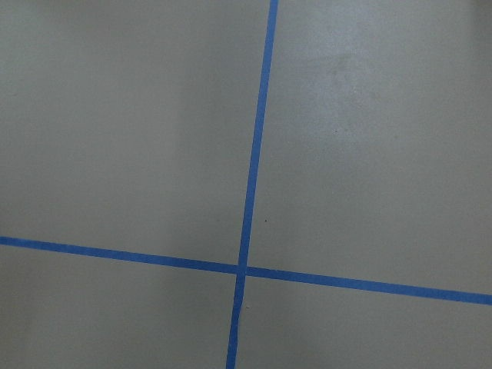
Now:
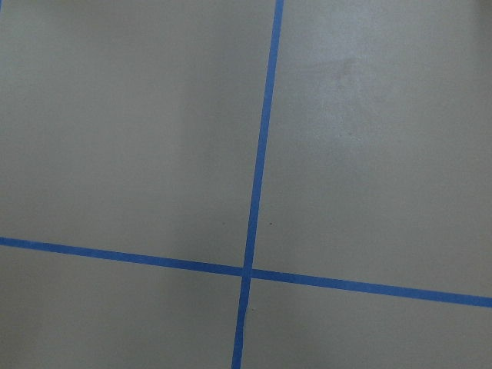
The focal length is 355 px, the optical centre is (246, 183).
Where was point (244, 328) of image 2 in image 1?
[238, 327]
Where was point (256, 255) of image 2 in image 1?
[251, 253]
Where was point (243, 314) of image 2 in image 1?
[237, 313]
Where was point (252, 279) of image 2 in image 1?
[247, 277]
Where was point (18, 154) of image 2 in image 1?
[10, 151]
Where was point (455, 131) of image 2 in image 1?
[452, 126]
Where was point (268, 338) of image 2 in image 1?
[263, 337]
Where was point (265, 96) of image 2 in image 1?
[260, 92]
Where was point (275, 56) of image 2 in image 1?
[270, 51]
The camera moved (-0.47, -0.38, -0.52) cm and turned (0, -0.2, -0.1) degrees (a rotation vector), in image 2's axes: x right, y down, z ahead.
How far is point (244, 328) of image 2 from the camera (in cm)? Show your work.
In image 1: (238, 327)
Lens distortion: small
With the camera's turn undone = (238, 327) rotated by (0, 0.2, 0.1) degrees = (239, 327)
Parallax in x = 239 - 244 = -5 px, too small to triangulate
Estimated depth ≈ 39.0 cm
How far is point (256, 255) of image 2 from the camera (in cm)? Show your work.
In image 1: (251, 253)
Lens distortion: small
With the camera's turn undone = (251, 253) rotated by (0, 0.2, 0.1) degrees = (252, 253)
Parallax in x = 252 - 256 = -4 px, too small to triangulate
Estimated depth ≈ 40.1 cm
